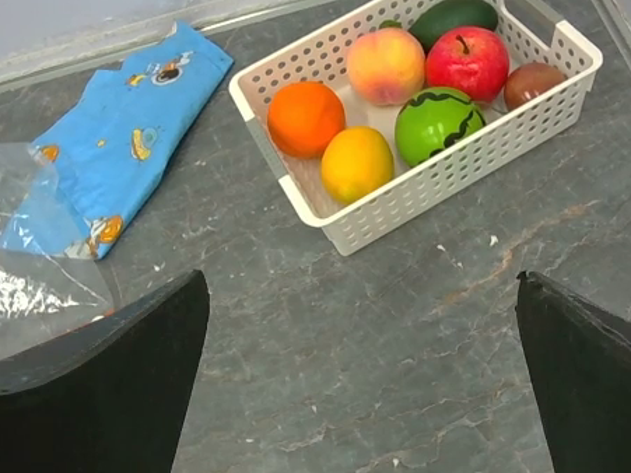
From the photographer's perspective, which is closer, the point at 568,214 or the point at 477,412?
the point at 477,412

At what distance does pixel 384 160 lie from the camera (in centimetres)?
49.1

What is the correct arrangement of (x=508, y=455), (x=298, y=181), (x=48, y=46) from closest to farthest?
(x=508, y=455), (x=298, y=181), (x=48, y=46)

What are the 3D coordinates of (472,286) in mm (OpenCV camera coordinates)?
(137, 43, 467)

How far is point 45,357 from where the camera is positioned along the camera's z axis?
9.4 cm

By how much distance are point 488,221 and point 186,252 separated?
30.1 centimetres

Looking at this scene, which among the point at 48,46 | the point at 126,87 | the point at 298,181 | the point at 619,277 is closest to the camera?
the point at 619,277

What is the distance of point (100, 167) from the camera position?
65.0 cm

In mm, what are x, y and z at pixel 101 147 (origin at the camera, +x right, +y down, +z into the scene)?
(-251, -105, 665)

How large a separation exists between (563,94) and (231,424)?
1.309 ft

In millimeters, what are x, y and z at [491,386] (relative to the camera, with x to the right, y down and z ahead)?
(140, 119, 426)

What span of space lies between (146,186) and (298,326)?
237 millimetres

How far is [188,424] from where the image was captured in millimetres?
484

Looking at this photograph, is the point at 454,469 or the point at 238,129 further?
the point at 238,129

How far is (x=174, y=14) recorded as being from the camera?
2.435ft

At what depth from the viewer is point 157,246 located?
0.582 metres

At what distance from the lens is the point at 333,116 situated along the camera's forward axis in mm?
522

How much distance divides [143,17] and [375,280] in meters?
0.510

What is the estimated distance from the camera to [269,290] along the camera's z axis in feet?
1.712

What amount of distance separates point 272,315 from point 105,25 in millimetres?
500

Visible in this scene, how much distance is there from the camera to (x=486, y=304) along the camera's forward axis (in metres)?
0.457

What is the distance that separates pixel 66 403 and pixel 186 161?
1.846 ft

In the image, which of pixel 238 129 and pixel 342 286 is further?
pixel 238 129
